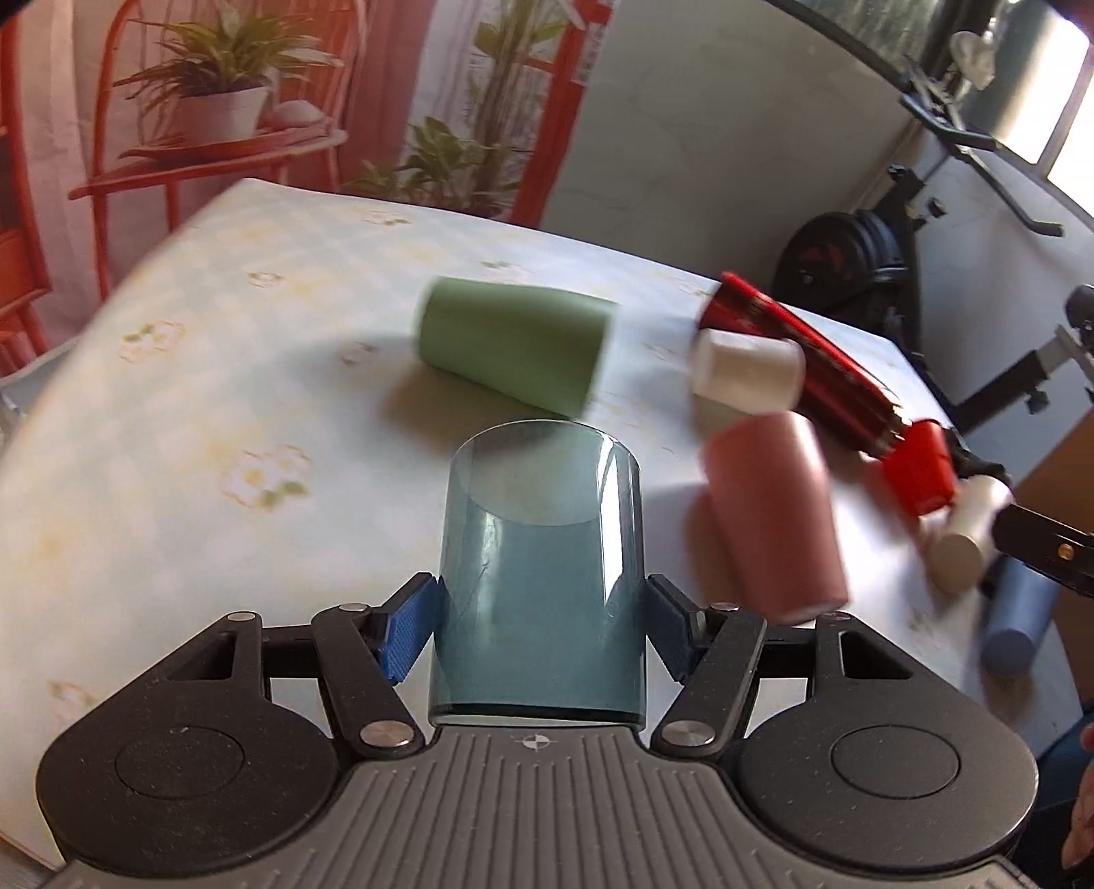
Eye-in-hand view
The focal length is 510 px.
When you look at this photo, can you tell me which of the two, the exercise bike seen at 848,267 or the matte green cup seen at 530,344, is positioned farther away from the camera that took it? Answer: It would be the exercise bike.
What is the Euclidean distance between the exercise bike seen at 848,267 and the matte green cup seen at 530,344? Answer: Somewhere around 1212 mm.
The matte green cup seen at 530,344 — how wide is it in reality? Answer: That'd be about 59 mm.
